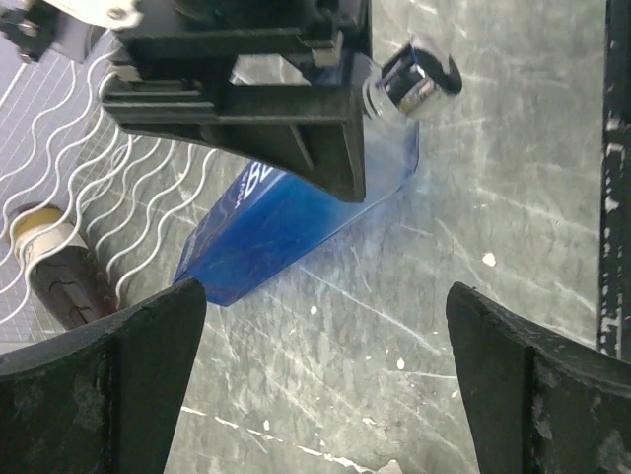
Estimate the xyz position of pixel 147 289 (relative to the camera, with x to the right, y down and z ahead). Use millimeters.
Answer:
(-200, 63, 519)

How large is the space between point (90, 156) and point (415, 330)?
1.714ft

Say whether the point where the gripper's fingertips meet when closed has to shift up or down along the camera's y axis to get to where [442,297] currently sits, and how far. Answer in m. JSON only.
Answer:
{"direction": "down", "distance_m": 0.029}

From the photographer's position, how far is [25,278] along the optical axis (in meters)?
0.527

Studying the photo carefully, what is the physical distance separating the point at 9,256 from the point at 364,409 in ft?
1.622

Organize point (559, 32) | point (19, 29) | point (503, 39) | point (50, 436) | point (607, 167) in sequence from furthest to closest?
point (503, 39), point (559, 32), point (607, 167), point (19, 29), point (50, 436)

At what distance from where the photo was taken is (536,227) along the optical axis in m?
0.302

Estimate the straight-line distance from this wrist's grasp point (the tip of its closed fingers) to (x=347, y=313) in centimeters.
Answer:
22.6

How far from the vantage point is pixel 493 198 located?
12.75 inches

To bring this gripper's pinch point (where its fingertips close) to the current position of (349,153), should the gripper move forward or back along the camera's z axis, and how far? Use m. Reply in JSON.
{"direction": "forward", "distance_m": 0.044}

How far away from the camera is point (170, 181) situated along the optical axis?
0.544m

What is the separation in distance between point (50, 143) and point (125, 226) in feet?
0.456

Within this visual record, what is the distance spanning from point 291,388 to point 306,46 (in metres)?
0.305

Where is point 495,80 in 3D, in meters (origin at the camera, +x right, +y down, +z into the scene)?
(0.151, -0.131, 0.347)

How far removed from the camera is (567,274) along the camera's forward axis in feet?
0.932

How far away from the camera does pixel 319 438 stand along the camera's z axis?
35.5 cm

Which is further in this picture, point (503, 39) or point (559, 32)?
point (503, 39)

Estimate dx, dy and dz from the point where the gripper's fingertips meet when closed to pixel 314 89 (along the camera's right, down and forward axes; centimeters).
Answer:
(-0.4, -7.6, 1.8)

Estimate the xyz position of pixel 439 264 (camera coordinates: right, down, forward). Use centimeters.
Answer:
(9.9, 2.2, 33.5)

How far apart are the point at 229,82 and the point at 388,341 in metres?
0.242

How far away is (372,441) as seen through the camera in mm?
330

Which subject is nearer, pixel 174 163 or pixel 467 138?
pixel 467 138

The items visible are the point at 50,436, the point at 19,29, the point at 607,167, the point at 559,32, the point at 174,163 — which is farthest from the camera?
the point at 174,163

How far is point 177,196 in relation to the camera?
52.8 cm

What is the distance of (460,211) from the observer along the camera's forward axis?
13.22 inches

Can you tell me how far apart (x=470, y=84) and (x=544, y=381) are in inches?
13.25

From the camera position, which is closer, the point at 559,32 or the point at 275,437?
the point at 559,32
